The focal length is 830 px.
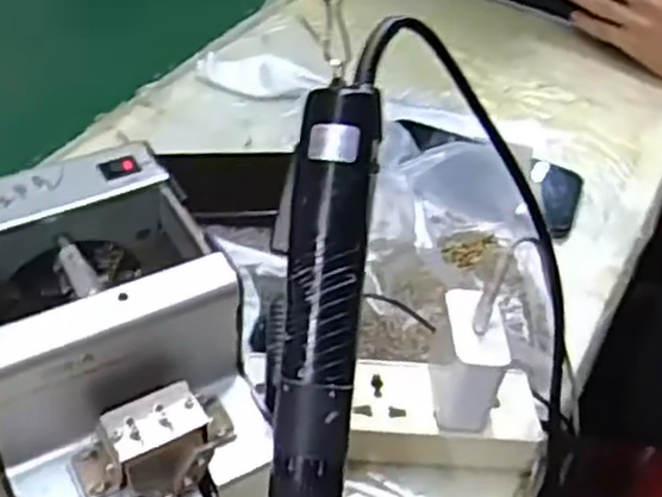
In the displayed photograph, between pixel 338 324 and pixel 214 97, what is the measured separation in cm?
38.0

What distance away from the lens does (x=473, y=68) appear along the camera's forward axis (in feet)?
2.661

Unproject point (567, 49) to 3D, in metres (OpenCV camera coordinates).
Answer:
(0.235, -0.201, 0.847)

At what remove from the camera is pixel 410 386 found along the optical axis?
19.37 inches

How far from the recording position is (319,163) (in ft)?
1.246

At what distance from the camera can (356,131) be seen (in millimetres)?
376

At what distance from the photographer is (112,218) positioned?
43.9 centimetres

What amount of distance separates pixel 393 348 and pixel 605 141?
32.3 centimetres

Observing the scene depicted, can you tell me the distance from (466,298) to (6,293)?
249mm

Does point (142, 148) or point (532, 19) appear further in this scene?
point (532, 19)

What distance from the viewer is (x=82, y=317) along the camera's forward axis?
1.177ft

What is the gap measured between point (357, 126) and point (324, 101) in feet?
0.074

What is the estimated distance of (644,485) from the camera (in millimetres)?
983

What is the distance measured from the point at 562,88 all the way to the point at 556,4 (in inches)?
4.57

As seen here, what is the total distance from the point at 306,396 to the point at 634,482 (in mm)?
733

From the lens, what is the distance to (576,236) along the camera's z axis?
655 mm

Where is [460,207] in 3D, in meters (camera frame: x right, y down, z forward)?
(0.098, -0.033, 0.650)

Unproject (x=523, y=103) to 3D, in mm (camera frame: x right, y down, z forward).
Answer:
(174, -135, 773)

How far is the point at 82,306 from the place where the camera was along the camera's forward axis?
0.362 metres
